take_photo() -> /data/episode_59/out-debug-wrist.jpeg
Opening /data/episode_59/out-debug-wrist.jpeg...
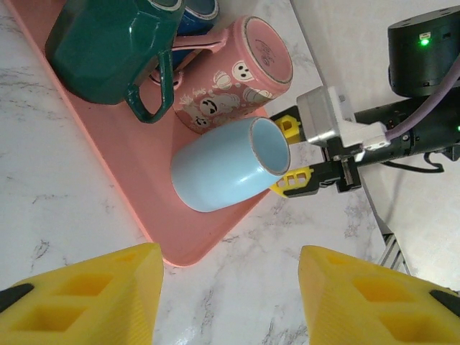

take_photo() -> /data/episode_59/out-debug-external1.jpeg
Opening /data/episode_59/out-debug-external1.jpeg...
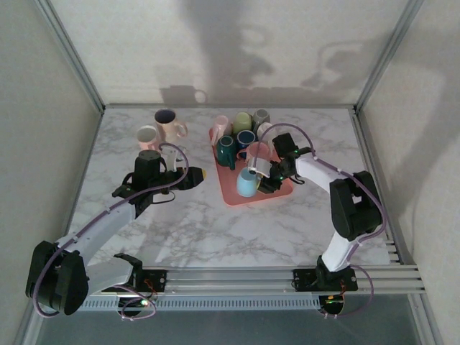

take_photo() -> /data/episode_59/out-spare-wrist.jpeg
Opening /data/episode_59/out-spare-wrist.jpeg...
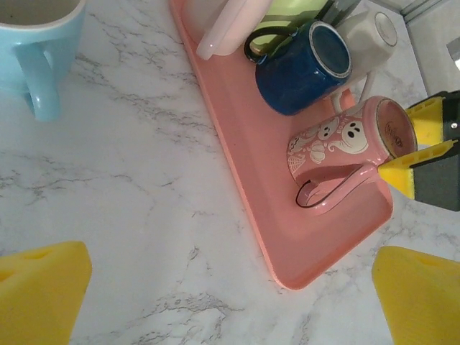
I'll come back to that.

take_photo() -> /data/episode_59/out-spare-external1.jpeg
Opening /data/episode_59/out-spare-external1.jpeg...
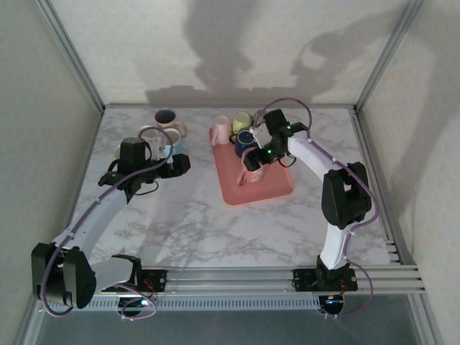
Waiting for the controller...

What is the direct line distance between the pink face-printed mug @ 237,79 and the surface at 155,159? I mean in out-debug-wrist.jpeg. 11.4 cm
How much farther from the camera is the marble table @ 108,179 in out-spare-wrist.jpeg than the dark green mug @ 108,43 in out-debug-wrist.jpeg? 4.1 cm
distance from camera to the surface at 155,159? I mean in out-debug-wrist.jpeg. 28.8 cm
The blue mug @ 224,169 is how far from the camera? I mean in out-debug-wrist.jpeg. 25.4 cm
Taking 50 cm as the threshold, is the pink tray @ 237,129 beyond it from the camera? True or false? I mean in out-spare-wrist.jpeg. false
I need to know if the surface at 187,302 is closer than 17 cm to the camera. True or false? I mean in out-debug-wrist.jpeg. false
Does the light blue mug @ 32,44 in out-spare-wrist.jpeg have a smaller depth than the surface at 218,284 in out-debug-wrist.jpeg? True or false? true
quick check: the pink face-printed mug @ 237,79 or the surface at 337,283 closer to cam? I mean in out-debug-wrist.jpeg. the surface at 337,283
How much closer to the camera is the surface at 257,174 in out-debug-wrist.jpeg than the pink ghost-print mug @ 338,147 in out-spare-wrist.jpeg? 5.2 cm
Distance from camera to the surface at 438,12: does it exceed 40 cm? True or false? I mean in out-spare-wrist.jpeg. true
